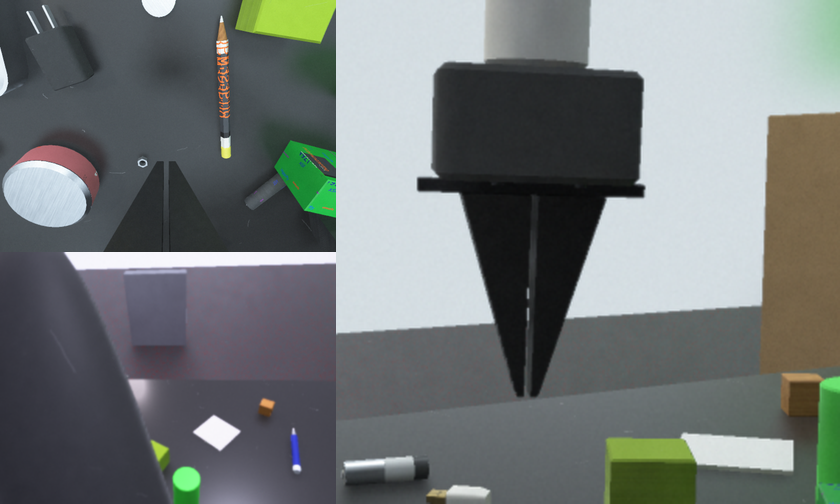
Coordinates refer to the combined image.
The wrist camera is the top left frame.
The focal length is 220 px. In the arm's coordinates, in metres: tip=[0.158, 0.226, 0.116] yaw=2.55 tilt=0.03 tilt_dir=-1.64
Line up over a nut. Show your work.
Nut: pixel (142, 164)
Going straight down, the gripper lands at: (167, 107)
Gap right in the picture ≈ -0.027 m
Gap up in the picture ≈ -0.062 m
Picture right, in the arm's axes = (cos(yaw), sin(yaw)) = (cos(2.55), sin(2.55)) = (-0.830, 0.558)
Picture up, in the arm's axes = (-sin(yaw), cos(yaw)) = (-0.558, -0.830)
Move = gap right × picture right + gap up × picture up = -0.027 × (-0.830, 0.558) + (-0.062) × (-0.558, -0.830) = (0.057, 0.036) m
New position = tip + move = (0.158, 0.226) + (0.057, 0.036) = (0.215, 0.262) m
Distance to move = √(0.057² + 0.036²) = 0.067 m
Lined up already (within 0.02 m)? 0.067 ≥ 0.02, so no
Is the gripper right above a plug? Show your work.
Plug: pixel (58, 53)
Going straight down, the gripper lands at: (167, 107)
Gap right in the picture ≈ -0.080 m
Gap up in the picture ≈ 0.052 m
Picture right, in the arm's axes = (cos(yaw), sin(yaw)) = (cos(2.55), sin(2.55)) = (-0.830, 0.558)
Picture up, in the arm's axes = (-sin(yaw), cos(yaw)) = (-0.558, -0.830)
Move = gap right × picture right + gap up × picture up = -0.080 × (-0.830, 0.558) + 0.052 × (-0.558, -0.830) = (0.037, -0.088) m
New position = tip + move = (0.158, 0.226) + (0.037, -0.088) = (0.195, 0.138) m
Distance to move = √(0.037² + (-0.088)²) = 0.095 m
Lined up (within 0.02 m)? 0.095 ≥ 0.02, so no
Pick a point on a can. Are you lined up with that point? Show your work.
Can: pixel (51, 186)
Going straight down, the gripper lands at: (167, 107)
Gap right in the picture ≈ -0.107 m
Gap up in the picture ≈ -0.065 m
Picture right, in the arm's axes = (cos(yaw), sin(yaw)) = (cos(2.55), sin(2.55)) = (-0.830, 0.558)
Picture up, in the arm's axes = (-sin(yaw), cos(yaw)) = (-0.558, -0.830)
Move = gap right × picture right + gap up × picture up = -0.107 × (-0.830, 0.558) + (-0.065) × (-0.558, -0.830) = (0.125, -0.006) m
New position = tip + move = (0.158, 0.226) + (0.125, -0.006) = (0.283, 0.220) m
Distance to move = √(0.125² + (-0.006)²) = 0.125 m
Lined up (within 0.02 m)? 0.125 ≥ 0.02, so no
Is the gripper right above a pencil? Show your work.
Pencil: pixel (223, 90)
Going straight down, the gripper lands at: (167, 107)
Gap right in the picture ≈ 0.047 m
Gap up in the picture ≈ 0.021 m
Picture right, in the arm's axes = (cos(yaw), sin(yaw)) = (cos(2.55), sin(2.55)) = (-0.830, 0.558)
Picture up, in the arm's axes = (-sin(yaw), cos(yaw)) = (-0.558, -0.830)
Move = gap right × picture right + gap up × picture up = 0.047 × (-0.830, 0.558) + 0.021 × (-0.558, -0.830) = (-0.051, 0.009) m
New position = tip + move = (0.158, 0.226) + (-0.051, 0.009) = (0.107, 0.235) m
Distance to move = √((-0.051)² + 0.009²) = 0.052 m
Lined up (within 0.02 m)? 0.052 ≥ 0.02, so no
